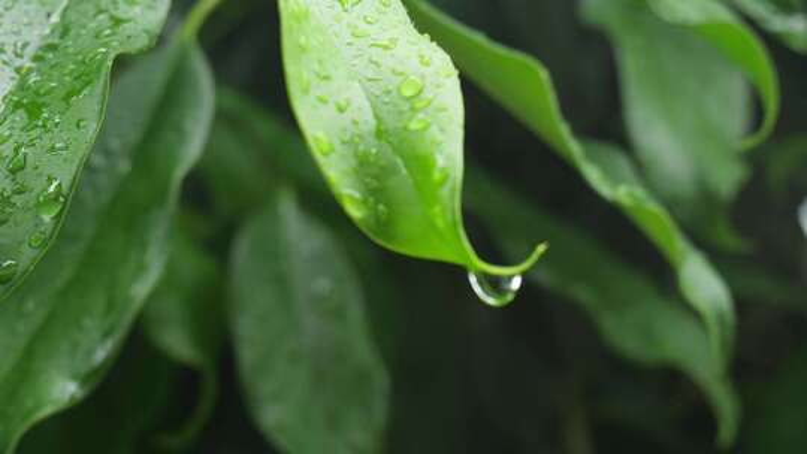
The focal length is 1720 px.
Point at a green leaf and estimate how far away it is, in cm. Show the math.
Pixel: (611, 296)
Opposite edges: (468, 176), (737, 403)
Size in the image = √((737 − 468)² + (403 − 176)²) = 352 px
Physical size ≈ 5.0 cm
Depth = focal length × physical size / size in the image = 1720 × 5.0 / 352 = 24.4 cm
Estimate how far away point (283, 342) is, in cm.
22.7
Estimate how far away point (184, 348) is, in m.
0.224
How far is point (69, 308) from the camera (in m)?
0.193
